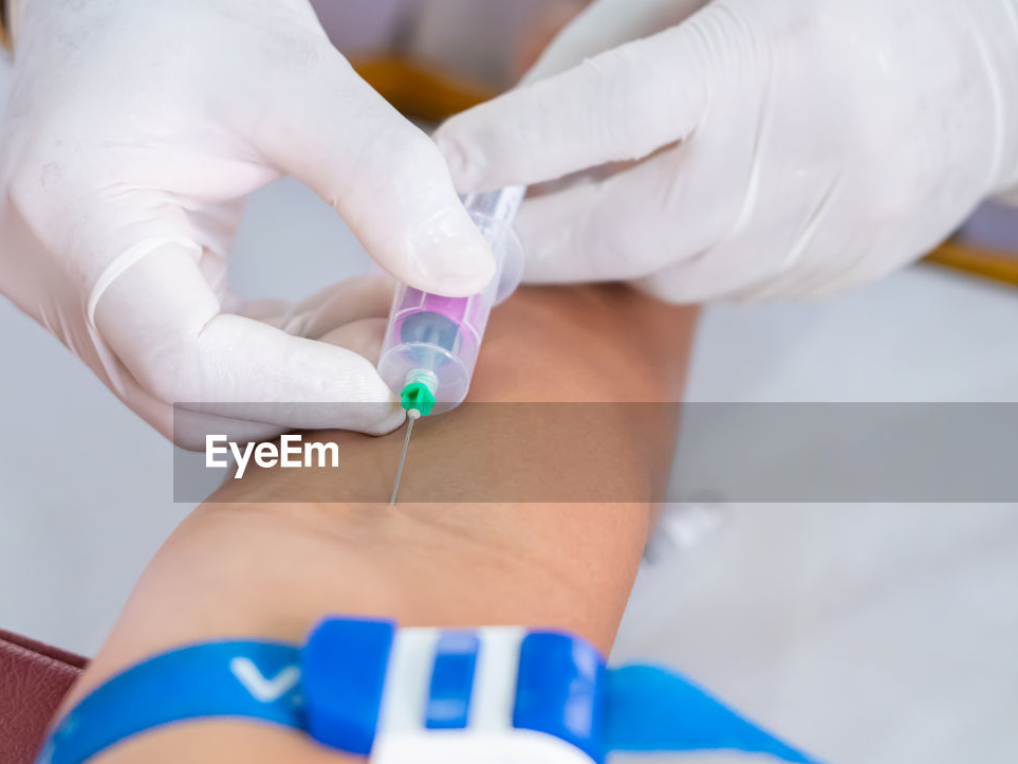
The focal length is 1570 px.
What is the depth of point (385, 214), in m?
0.34
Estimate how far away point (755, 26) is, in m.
0.38
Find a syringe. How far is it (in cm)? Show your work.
Location: (449, 324)
Edges: (390, 501), (517, 186)
Span in pixels = sqrt((517 - 390)^2 + (501 - 186)^2) = 340 px
True span: about 7.4 cm
Distance = focal length * true span / span in pixels = 1570 * 7.4 / 340 = 34.2 cm
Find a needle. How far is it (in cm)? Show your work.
Location: (404, 453)
Edges: (391, 504), (414, 408)
Span in pixels = sqrt((414 - 391)^2 + (504 - 408)^2) = 99 px
True span: about 2.1 cm
Distance = focal length * true span / span in pixels = 1570 * 2.1 / 99 = 33.3 cm
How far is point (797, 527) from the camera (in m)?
0.46
